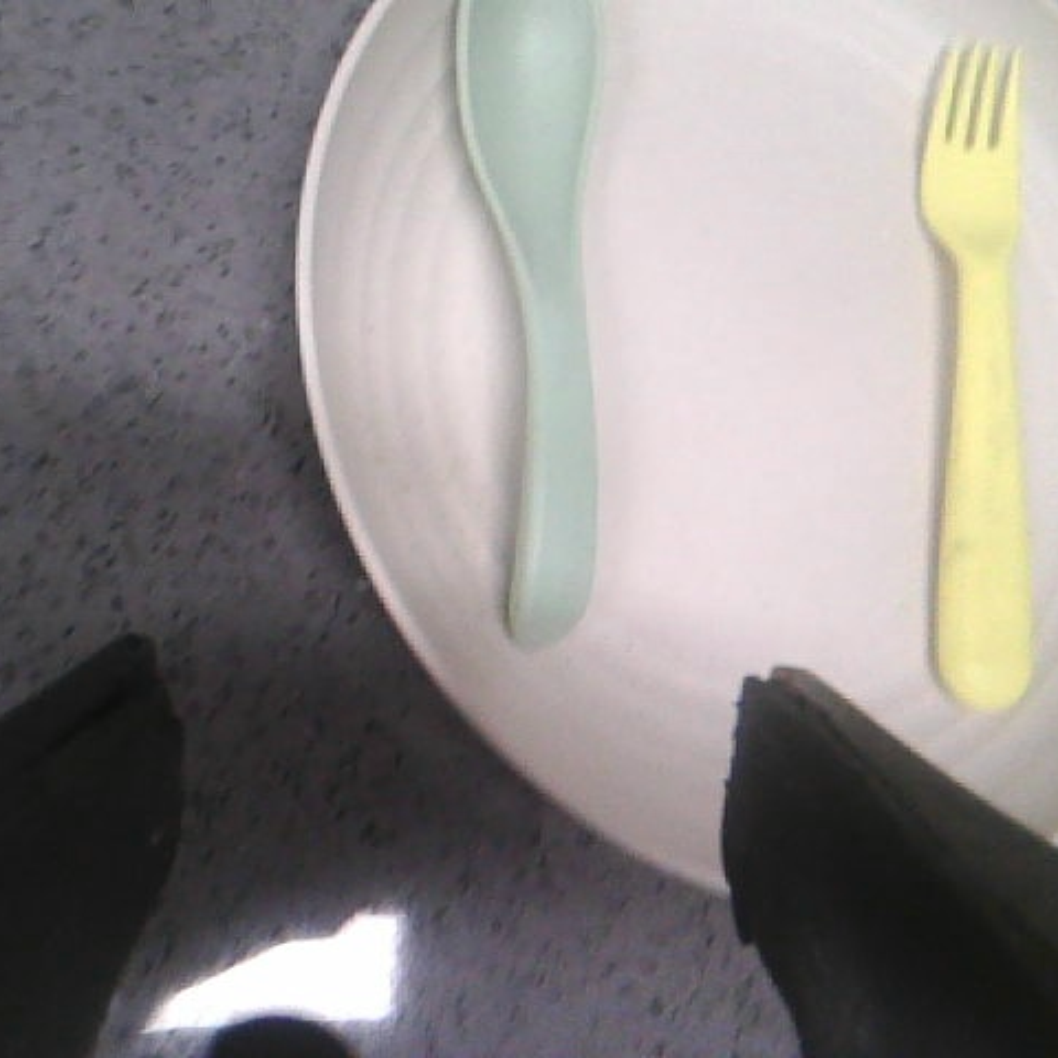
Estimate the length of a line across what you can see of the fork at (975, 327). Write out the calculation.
Real size: about 17.1 cm
Opposite edges: (970, 47), (983, 708)
Size in pixels = sqrt((983 - 970)^2 + (708 - 47)^2) = 661 px
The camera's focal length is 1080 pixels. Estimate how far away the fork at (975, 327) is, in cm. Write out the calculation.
Distance from the camera = focal length * real size / size in pixels = 1080 * 17.1 / 661 = 27.9 cm
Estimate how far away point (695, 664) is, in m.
0.234
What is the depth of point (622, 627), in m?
0.230
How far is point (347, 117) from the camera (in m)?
0.205
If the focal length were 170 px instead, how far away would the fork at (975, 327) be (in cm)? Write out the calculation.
Distance from the camera = focal length * real size / size in pixels = 170 * 17.1 / 661 = 4.4 cm
